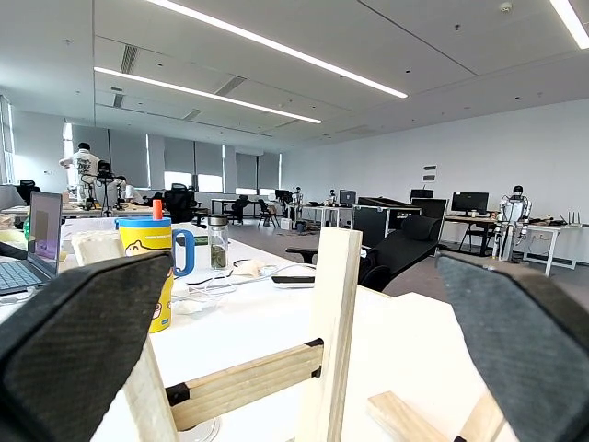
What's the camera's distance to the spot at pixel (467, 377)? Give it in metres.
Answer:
0.407 metres
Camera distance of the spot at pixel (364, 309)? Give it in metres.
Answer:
0.634 metres
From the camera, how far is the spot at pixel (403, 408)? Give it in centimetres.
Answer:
33.3 centimetres
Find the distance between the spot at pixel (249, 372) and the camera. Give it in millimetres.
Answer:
187 millimetres
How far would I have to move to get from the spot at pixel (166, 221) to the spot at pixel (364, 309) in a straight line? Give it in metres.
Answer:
0.453 metres
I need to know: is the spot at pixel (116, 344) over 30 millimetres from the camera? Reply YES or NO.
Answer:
YES
